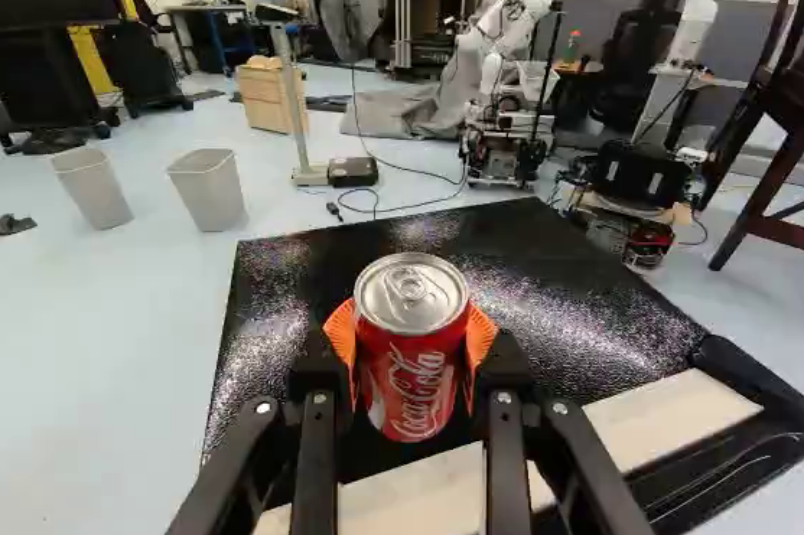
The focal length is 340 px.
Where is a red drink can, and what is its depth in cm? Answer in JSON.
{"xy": [409, 293], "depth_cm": 17.8}
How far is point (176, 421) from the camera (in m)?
1.044
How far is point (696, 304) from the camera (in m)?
1.508
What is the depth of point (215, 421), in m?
0.277
